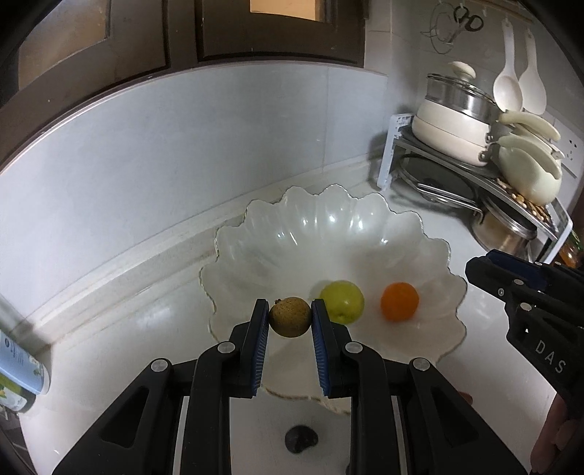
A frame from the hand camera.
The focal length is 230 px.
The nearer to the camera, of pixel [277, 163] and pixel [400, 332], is pixel [400, 332].
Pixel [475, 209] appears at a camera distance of 30.9 cm.
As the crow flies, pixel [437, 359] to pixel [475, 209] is 32.0 cm.
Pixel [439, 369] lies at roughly 18.7 cm from the camera.
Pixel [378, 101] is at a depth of 36.6 cm.
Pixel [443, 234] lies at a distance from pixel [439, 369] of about 26.1 cm.
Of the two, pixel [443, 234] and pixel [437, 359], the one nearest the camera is pixel [437, 359].
